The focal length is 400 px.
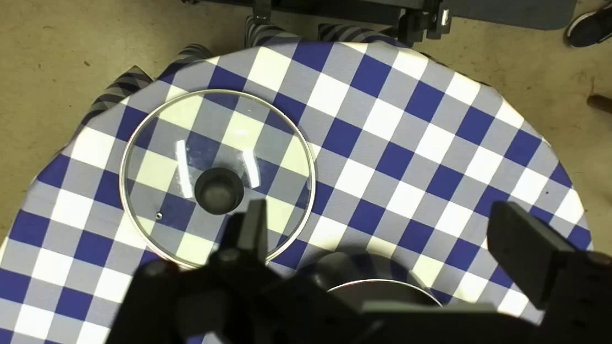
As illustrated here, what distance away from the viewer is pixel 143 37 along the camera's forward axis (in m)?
1.16

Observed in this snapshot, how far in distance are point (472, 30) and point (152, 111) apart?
3.755ft

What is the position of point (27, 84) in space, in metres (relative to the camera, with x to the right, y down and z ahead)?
(-0.805, -0.254, 1.156)

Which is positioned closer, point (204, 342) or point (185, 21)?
point (204, 342)

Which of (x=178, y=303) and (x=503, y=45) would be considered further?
(x=503, y=45)

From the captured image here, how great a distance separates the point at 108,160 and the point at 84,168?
3.2 cm

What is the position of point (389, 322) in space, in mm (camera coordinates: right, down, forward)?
(19, 34, 91)

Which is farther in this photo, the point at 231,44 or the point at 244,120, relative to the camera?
the point at 231,44

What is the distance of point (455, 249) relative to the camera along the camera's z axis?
59.2 centimetres

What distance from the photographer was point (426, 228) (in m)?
0.58

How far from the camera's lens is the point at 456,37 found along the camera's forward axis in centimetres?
129.3

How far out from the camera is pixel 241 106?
50.0cm

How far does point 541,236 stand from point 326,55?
407mm

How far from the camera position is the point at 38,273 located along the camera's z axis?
52.8 cm

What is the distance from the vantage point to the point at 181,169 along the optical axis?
513 mm

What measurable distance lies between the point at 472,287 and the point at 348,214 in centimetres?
23.1

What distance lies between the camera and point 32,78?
1.15 m

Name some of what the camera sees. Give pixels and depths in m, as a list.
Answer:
- lid (217, 163): 0.517 m
